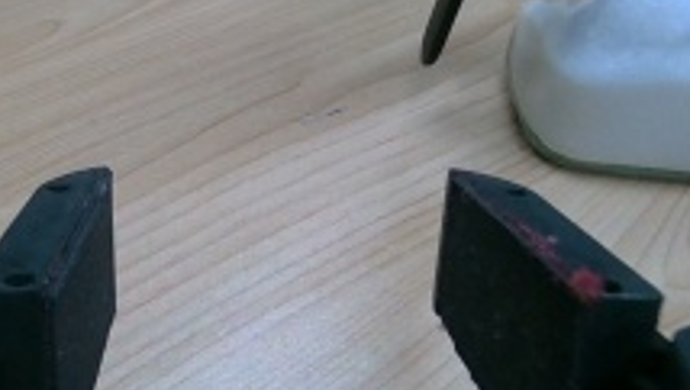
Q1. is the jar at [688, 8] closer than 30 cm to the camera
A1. yes

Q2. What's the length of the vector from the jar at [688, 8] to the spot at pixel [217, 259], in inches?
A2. around 5.5 in

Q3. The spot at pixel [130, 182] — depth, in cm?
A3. around 20.1 cm

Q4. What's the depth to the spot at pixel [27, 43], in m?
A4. around 0.253 m

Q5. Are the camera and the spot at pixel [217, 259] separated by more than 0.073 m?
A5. yes

